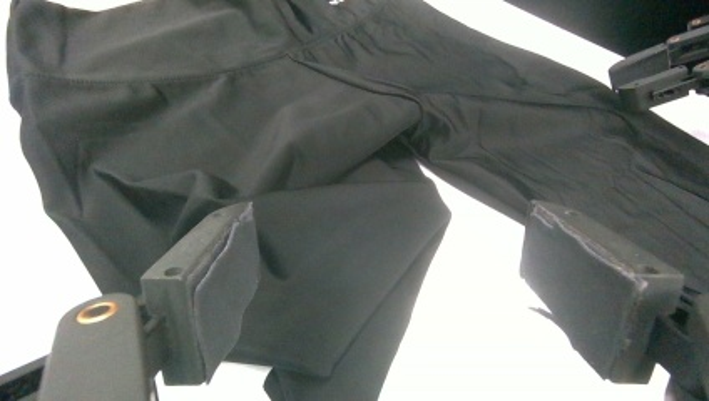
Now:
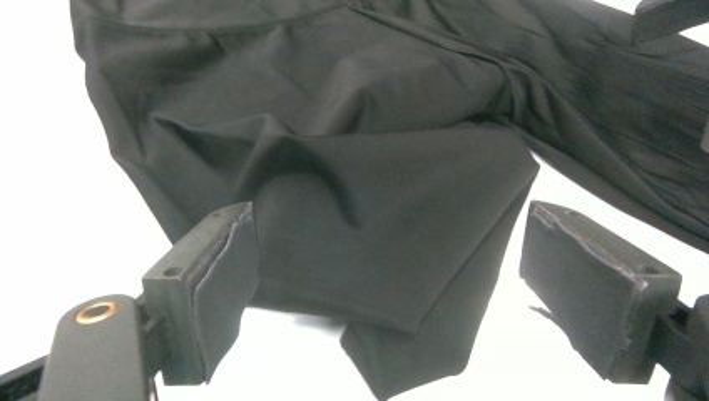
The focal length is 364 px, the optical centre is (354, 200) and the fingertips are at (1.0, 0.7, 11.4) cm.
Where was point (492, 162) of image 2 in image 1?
[405, 214]
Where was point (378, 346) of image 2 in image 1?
[295, 389]
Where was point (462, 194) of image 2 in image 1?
[378, 241]
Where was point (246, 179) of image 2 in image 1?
[178, 236]
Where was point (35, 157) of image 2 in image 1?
out of view
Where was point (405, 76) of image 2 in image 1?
[336, 124]
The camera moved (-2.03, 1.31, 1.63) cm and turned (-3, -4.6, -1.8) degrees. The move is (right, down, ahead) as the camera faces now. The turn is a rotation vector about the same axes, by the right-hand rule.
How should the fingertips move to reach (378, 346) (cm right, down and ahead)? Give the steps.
Same point in image 1: (295, 389)
Lens distortion: small
Corrected for the turn = (295, 389) rotated by (3, 4.6, 1.8) degrees = (320, 362)
Parallax in x = 320 - 378 = -58 px
Pixels from centre = 320 - 354 = -34 px
Depth = (focal length × move right - pixels from centre × move ahead) / parallax = (364 × (-2.03) - (-34) × 1.63) / (-58) = (-738.92 - (-55.42)) / (-58) = -683.5 / (-58) = 11.8 cm
Right of the camera = (x - centre x) × depth / focal length = (378 - 354) × 11.8 / 364 = 0.8 cm
Down from the camera = (y - centre y) × depth / focal length = (346 - 200) × 11.8 / 364 = 4.7 cm
From the fingertips = (right, down, depth) - fingertips = (0.8, 4.7, 11.8) - (1.0, 0.7, 11.4) = (-0.2, 4.0, 0.4) cm
Between the fingers? no
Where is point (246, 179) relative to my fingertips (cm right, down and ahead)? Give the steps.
Same point in image 1: (178, 236)
Lens distortion: small
Corrected for the turn = (178, 236) rotated by (3, 4.6, 1.8) degrees = (213, 211)
Parallax in x = 213 - 246 = -33 px
Pixels from centre = 213 - 354 = -141 px
Depth = (focal length × move right - pixels from centre × move ahead) / parallax = (364 × (-2.03) - (-141) × 1.63) / (-33) = (-738.92 - (-229.83)) / (-33) = -509.09 / (-33) = 15.4 cm
Right of the camera = (x - centre x) × depth / focal length = (246 - 354) × 15.4 / 364 = -4.6 cm
Down from the camera = (y - centre y) × depth / focal length = (179 - 200) × 15.4 / 364 = -0.9 cm
From the fingertips = (right, down, depth) - fingertips = (-4.6, -0.9, 15.4) - (1.0, 0.7, 11.4) = (-5.6, -1.6, 4.0) cm
Between the fingers? no
